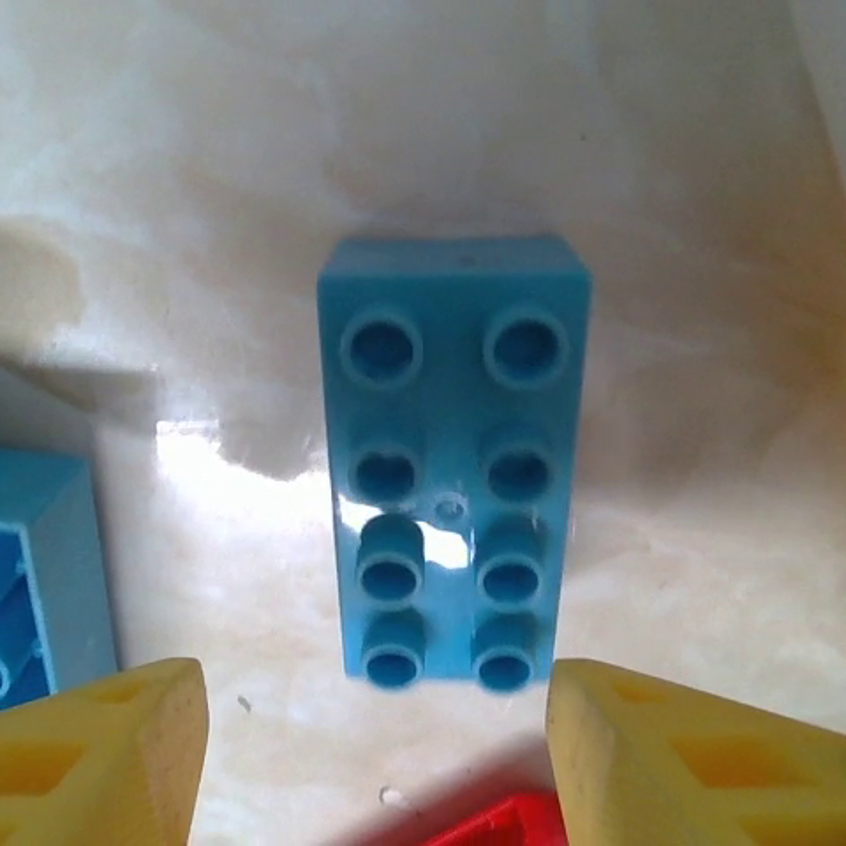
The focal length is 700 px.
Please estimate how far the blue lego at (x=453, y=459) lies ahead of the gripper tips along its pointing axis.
~0.009 meters
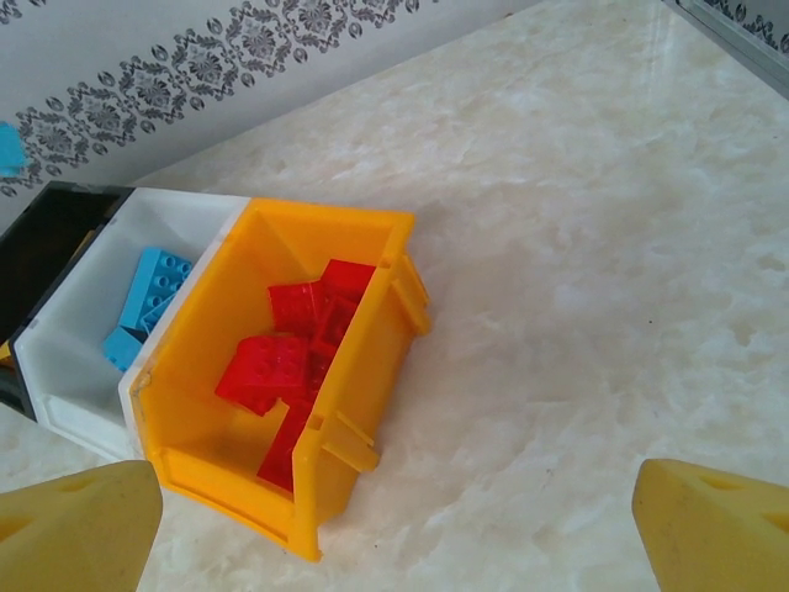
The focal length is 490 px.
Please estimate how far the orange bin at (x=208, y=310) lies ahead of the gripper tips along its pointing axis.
~0.191 meters
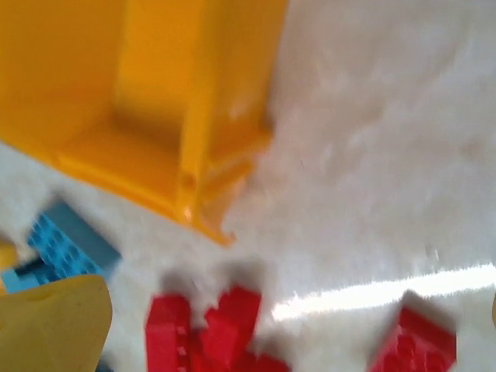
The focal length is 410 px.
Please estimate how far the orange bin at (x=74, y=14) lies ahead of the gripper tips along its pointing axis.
~0.146 meters
